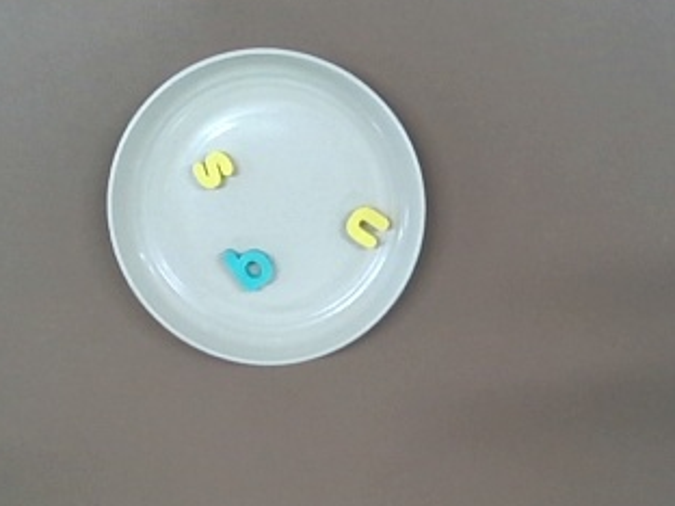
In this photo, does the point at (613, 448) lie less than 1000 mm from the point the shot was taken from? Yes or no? yes
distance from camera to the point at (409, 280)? 558 mm
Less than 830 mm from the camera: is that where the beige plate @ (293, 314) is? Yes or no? yes
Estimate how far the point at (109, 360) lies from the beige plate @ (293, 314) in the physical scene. 132 mm
